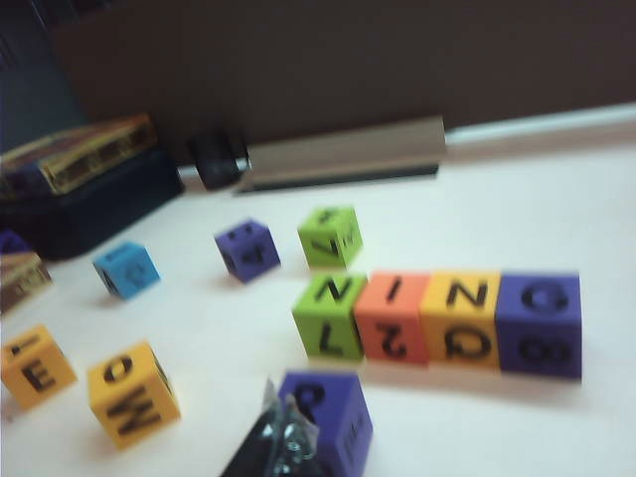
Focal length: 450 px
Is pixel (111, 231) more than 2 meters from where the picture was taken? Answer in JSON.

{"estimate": false}

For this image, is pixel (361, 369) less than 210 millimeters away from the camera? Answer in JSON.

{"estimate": false}

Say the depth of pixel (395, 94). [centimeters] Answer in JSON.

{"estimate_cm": 72.7}

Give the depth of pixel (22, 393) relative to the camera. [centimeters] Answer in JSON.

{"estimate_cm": 41.9}

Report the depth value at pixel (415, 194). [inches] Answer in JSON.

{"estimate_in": 24.5}

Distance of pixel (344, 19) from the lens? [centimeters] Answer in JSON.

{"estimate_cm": 69.2}

